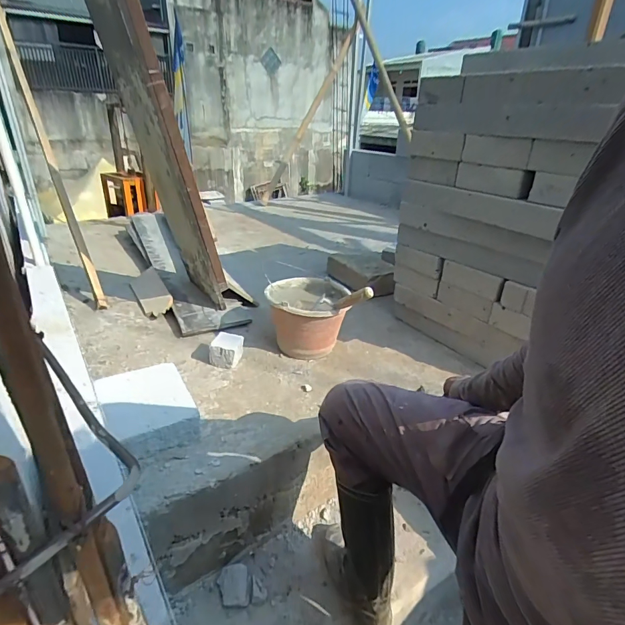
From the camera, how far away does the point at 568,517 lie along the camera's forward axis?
24.8 cm

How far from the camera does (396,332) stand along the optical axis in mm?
1435

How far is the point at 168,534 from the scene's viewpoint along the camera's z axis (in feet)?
2.695

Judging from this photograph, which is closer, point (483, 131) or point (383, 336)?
point (483, 131)

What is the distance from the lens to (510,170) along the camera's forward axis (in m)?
1.082

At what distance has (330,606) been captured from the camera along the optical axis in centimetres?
89.2

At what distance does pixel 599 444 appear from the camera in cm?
22.1

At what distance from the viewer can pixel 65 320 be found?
1015 millimetres

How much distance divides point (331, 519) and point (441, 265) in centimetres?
84.1

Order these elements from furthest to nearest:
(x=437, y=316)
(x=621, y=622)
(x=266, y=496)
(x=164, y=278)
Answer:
1. (x=164, y=278)
2. (x=437, y=316)
3. (x=266, y=496)
4. (x=621, y=622)

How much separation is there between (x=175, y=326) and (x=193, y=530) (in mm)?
726

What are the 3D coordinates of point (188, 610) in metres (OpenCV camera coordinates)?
(-0.267, 0.641, 0.859)

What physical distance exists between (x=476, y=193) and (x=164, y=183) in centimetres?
94.0

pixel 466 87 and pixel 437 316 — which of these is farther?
pixel 437 316

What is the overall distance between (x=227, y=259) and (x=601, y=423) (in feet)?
6.327

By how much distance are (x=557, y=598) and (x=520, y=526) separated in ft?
0.162

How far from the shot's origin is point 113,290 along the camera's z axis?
1.688 m

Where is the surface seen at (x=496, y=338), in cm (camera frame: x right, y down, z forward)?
(56.3, 8.1, 122.5)

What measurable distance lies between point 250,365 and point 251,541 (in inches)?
18.99

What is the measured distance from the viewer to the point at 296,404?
3.575 ft

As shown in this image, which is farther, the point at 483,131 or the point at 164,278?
the point at 164,278

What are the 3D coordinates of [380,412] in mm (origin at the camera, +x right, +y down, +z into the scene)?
(121, 178, 713)

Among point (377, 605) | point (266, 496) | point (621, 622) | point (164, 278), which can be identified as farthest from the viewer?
point (164, 278)
